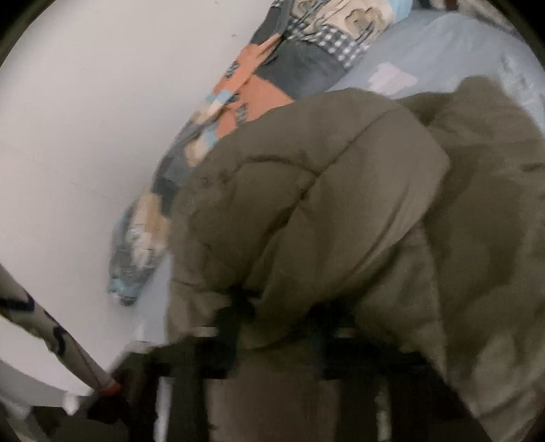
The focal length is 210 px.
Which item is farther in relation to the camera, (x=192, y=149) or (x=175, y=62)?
(x=175, y=62)

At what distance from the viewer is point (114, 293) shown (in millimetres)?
738

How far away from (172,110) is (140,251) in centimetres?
60.9

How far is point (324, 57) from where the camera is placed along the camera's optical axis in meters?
0.29

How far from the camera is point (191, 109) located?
2.610 feet

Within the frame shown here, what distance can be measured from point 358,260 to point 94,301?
1.11 meters

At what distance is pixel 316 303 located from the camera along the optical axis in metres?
0.08

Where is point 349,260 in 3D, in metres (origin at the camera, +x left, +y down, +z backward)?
(-0.027, 0.014, -0.072)

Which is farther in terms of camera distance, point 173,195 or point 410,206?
point 173,195

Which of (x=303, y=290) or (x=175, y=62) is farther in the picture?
(x=175, y=62)

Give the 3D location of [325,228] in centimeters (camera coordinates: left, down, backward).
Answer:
(-2.0, 0.3, -8.0)

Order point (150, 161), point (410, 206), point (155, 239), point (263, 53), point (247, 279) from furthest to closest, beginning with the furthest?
point (150, 161)
point (155, 239)
point (263, 53)
point (247, 279)
point (410, 206)

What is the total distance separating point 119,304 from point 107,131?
0.84m

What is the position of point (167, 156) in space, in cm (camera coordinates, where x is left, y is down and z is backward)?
(27.2, -17.2, -49.4)

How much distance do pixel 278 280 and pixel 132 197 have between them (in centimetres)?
126.5

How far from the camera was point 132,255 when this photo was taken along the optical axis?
2.228 ft

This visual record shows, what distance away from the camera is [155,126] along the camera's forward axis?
80.6 centimetres

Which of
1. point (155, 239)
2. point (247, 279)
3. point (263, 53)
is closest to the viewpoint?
point (247, 279)

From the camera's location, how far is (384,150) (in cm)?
7.3

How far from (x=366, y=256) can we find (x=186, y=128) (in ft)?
1.93

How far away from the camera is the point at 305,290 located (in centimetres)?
7.9

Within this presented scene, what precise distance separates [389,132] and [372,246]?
0.05 metres

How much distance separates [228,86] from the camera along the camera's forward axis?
42.1 cm
